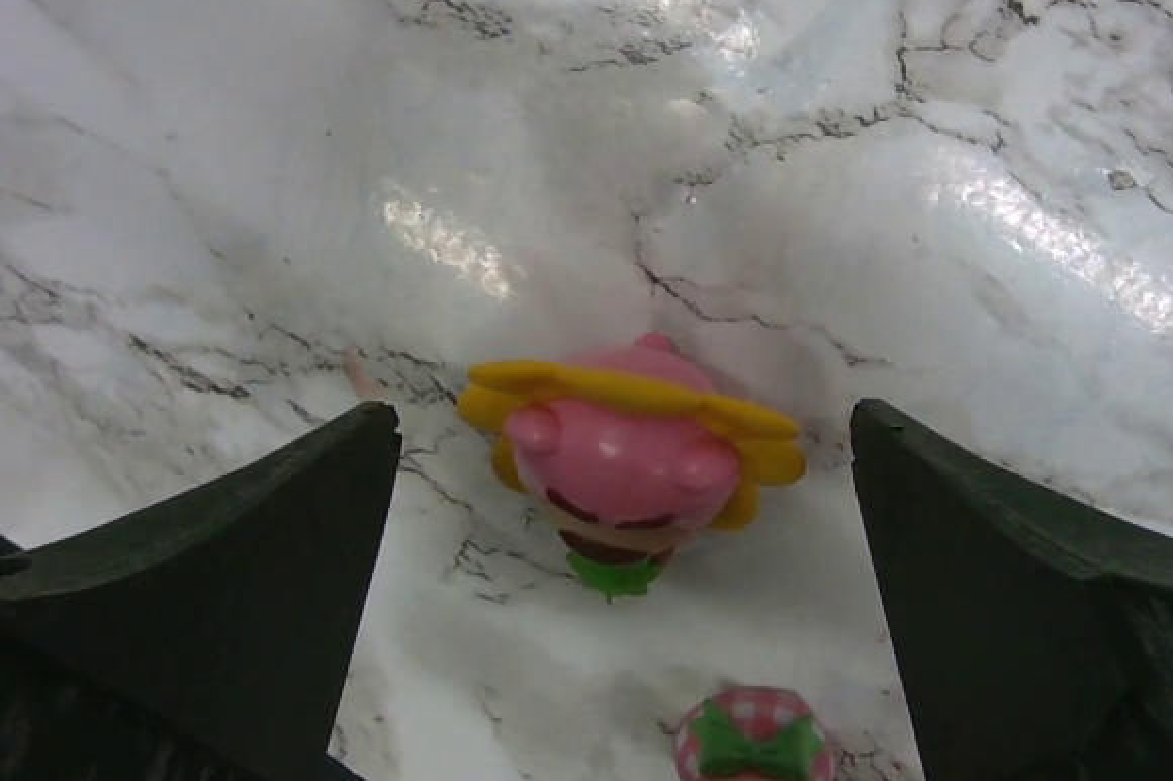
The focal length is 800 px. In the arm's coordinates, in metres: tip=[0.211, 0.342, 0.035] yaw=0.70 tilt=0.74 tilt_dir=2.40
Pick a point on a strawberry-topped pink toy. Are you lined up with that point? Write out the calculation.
Strawberry-topped pink toy: pixel (753, 743)
Where the gripper would land if lowered vertically: (620, 422)
Offset right in the image ≈ 0.025 m
Offset up in the image ≈ -0.072 m
Image right, in the arm's axes = (cos(yaw), sin(yaw)) = (cos(0.70), sin(0.70)) = (0.765, 0.644)
Image up, in the arm's axes = (-sin(yaw), cos(yaw)) = (-0.644, 0.765)
Move = offset right × image right + offset up × image up = 0.025 × (0.765, 0.644) + (-0.072) × (-0.644, 0.765) = (0.065, -0.039) m
Target = tip + move = (0.211, 0.342) + (0.065, -0.039) = (0.276, 0.303) m
Length of the move = √(0.065² + (-0.039)²) = 0.076 m
Lined up (within 0.02 m)? 0.076 ≥ 0.02, so no
